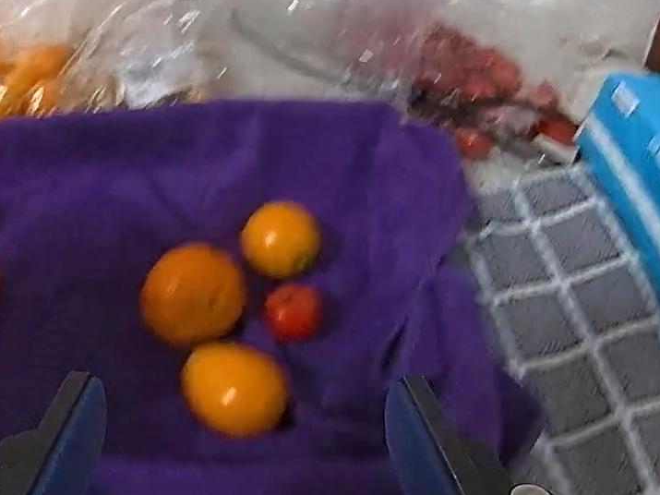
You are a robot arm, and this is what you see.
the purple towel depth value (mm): 302
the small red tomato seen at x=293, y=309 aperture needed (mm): 24
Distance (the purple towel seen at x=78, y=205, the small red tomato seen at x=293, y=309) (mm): 140
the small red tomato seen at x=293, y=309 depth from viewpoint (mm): 231
